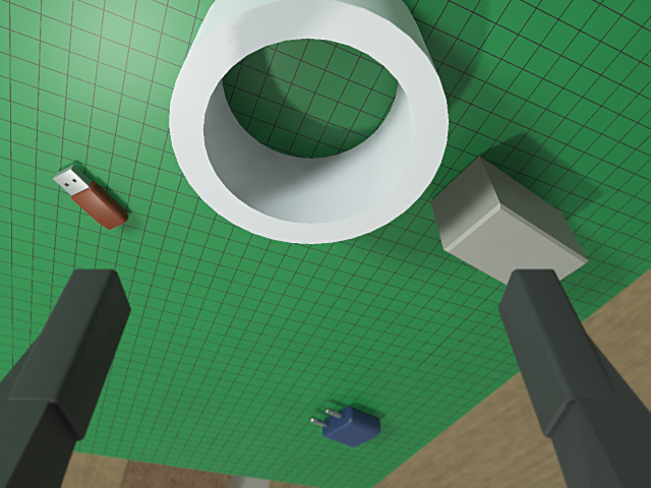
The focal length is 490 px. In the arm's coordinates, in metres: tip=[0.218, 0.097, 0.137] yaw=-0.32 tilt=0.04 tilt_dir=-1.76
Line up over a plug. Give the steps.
Plug: at (92, 197)
Spot straight below the gripper: (314, 71)
Offset right in the image: about -0.111 m
Offset up in the image: about -0.062 m
Image right, in the arm's axes = (cos(yaw), sin(yaw)) = (cos(-0.32), sin(-0.32)) = (0.949, -0.315)
Image up, in the arm's axes = (-sin(yaw), cos(yaw)) = (0.315, 0.949)
Move = offset right * image right + offset up * image up = -0.111 * (0.949, -0.315) + (-0.062) * (0.315, 0.949) = (-0.125, -0.024) m
New position = tip + move = (0.218, 0.097) + (-0.125, -0.024) = (0.093, 0.073) m
Distance to move = sqrt((-0.125)^2 + (-0.024)^2) = 0.127 m
Already lined up (within 0.02 m)? 0.127 >= 0.02, so no
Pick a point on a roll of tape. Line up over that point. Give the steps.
Roll of tape: at (305, 184)
Spot straight below the gripper: (314, 71)
Offset right in the image: about -0.005 m
Offset up in the image: about -0.044 m
Image right, in the arm's axes = (cos(yaw), sin(yaw)) = (cos(-0.32), sin(-0.32)) = (0.949, -0.315)
Image up, in the arm's axes = (-sin(yaw), cos(yaw)) = (0.315, 0.949)
Move = offset right * image right + offset up * image up = -0.005 * (0.949, -0.315) + (-0.044) * (0.315, 0.949) = (-0.019, -0.040) m
New position = tip + move = (0.218, 0.097) + (-0.019, -0.040) = (0.199, 0.057) m
Distance to move = sqrt((-0.019)^2 + (-0.040)^2) = 0.044 m
Already lined up (within 0.02 m)? 0.044 >= 0.02, so no
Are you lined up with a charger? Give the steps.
Charger: at (349, 426)
Spot straight below the gripper: (314, 71)
Offset right in the image: about 0.025 m
Offset up in the image: about -0.290 m
Image right, in the arm's axes = (cos(yaw), sin(yaw)) = (cos(-0.32), sin(-0.32)) = (0.949, -0.315)
Image up, in the arm's axes = (-sin(yaw), cos(yaw)) = (0.315, 0.949)
Move = offset right * image right + offset up * image up = 0.025 * (0.949, -0.315) + (-0.290) * (0.315, 0.949) = (-0.068, -0.283) m
New position = tip + move = (0.218, 0.097) + (-0.068, -0.283) = (0.150, -0.186) m
Distance to move = sqrt((-0.068)^2 + (-0.283)^2) = 0.291 m
Lined up (within 0.02 m)? 0.291 >= 0.02, so no
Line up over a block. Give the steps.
Block: at (502, 225)
Spot straight below the gripper: (314, 71)
Offset right in the image: about 0.083 m
Offset up in the image: about -0.053 m
Image right, in the arm's axes = (cos(yaw), sin(yaw)) = (cos(-0.32), sin(-0.32)) = (0.949, -0.315)
Image up, in the arm's axes = (-sin(yaw), cos(yaw)) = (0.315, 0.949)
Move = offset right * image right + offset up * image up = 0.083 * (0.949, -0.315) + (-0.053) * (0.315, 0.949) = (0.062, -0.076) m
New position = tip + move = (0.218, 0.097) + (0.062, -0.076) = (0.280, 0.021) m
Distance to move = sqrt(0.062^2 + (-0.076)^2) = 0.098 m
Already lined up (within 0.02 m)? 0.098 >= 0.02, so no
